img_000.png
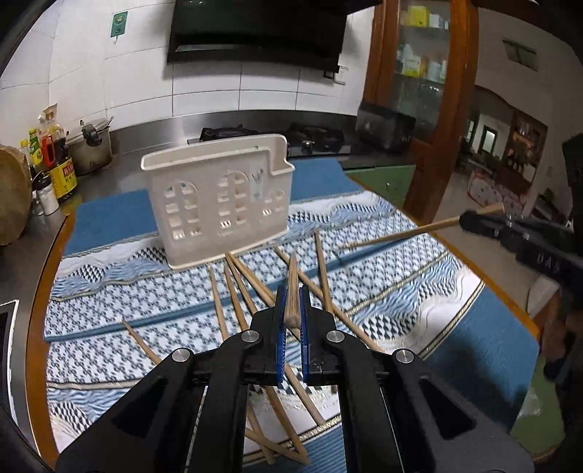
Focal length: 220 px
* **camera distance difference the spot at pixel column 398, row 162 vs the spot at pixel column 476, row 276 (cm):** 70.0
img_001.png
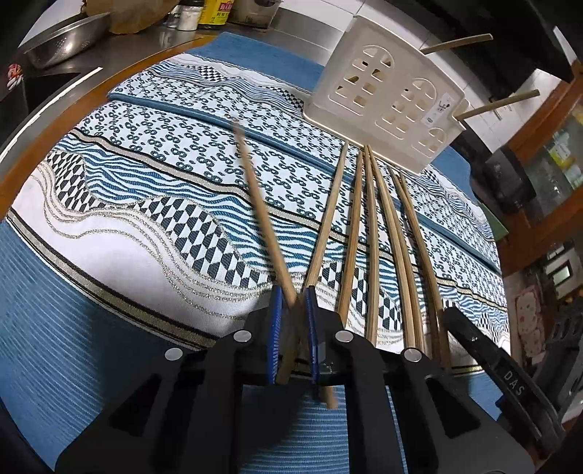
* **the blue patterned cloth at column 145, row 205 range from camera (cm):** 12.2
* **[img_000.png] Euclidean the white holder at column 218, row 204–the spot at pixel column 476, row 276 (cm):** 44.9
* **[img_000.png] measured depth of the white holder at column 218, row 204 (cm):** 25.2
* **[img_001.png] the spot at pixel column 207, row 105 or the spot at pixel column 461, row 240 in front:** spot at pixel column 207, row 105
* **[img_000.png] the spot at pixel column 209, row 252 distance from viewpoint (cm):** 28.6
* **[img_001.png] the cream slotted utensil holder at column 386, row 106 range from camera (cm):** 20.4
